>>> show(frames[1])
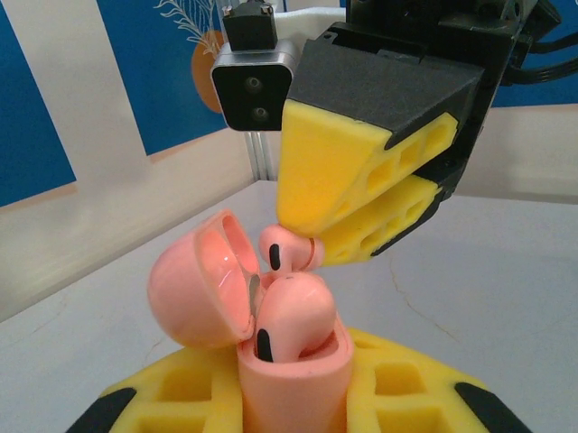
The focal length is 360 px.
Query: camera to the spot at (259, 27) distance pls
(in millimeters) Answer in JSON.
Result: {"estimate_mm": 164}
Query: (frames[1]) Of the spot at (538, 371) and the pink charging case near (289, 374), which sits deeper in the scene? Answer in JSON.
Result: {"estimate": "spot at (538, 371)"}
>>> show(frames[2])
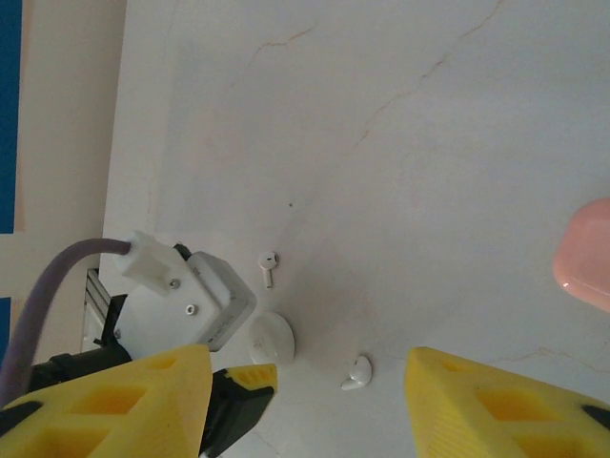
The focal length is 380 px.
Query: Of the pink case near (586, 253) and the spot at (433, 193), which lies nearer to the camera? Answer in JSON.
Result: {"estimate": "pink case near (586, 253)"}
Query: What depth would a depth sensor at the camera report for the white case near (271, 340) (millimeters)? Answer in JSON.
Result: {"estimate_mm": 304}
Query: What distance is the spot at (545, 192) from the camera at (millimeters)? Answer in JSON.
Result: {"estimate_mm": 179}
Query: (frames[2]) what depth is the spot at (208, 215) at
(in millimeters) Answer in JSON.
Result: {"estimate_mm": 410}
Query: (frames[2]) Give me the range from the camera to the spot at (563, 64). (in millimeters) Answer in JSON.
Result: {"estimate_mm": 174}
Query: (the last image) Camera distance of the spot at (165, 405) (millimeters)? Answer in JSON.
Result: {"estimate_mm": 66}
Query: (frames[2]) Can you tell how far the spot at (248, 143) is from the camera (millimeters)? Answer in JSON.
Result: {"estimate_mm": 356}
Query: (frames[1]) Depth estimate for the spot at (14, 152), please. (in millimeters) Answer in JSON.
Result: {"estimate_mm": 463}
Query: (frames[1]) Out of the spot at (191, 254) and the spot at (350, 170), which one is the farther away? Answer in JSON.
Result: {"estimate": "spot at (350, 170)"}
